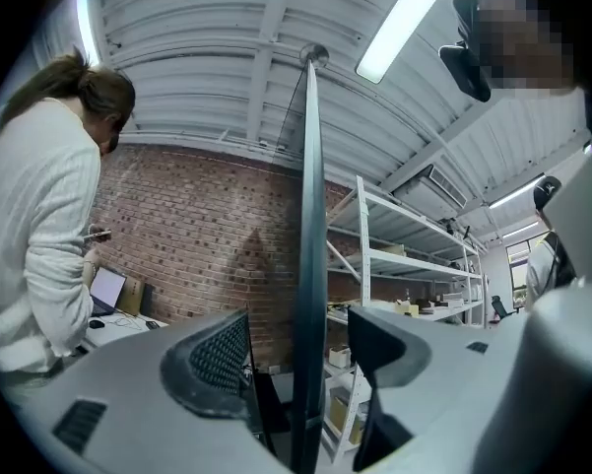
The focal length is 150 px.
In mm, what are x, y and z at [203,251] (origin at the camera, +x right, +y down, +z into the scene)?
(-787, 125, 1147)

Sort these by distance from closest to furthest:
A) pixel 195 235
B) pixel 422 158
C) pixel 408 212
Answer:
pixel 408 212 < pixel 195 235 < pixel 422 158

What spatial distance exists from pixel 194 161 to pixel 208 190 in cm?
46.5

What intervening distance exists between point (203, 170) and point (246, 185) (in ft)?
1.685

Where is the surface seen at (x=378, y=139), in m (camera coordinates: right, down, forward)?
(0.973, -1.161, 1.435)

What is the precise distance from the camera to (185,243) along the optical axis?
3.674ft

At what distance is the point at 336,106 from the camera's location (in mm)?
1199

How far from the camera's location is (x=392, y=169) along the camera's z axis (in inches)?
70.78

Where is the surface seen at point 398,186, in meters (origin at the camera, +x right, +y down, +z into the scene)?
(1.524, -0.756, 1.891)

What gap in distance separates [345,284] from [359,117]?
1.752m

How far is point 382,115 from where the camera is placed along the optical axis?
3.822ft

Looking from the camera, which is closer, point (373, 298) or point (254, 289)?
point (254, 289)

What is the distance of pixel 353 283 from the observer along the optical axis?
4.589ft

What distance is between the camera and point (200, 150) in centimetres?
142.1

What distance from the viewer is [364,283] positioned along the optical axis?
0.725m

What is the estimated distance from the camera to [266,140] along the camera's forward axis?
169.9cm

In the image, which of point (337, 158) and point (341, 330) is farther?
point (337, 158)

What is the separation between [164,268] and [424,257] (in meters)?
3.172

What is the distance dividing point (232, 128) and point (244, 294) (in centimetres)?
189.8

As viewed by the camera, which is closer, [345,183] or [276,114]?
[276,114]

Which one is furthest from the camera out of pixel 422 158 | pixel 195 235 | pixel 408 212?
pixel 422 158

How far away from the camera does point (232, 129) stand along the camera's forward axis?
155.3 centimetres

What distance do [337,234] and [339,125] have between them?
1.223 m
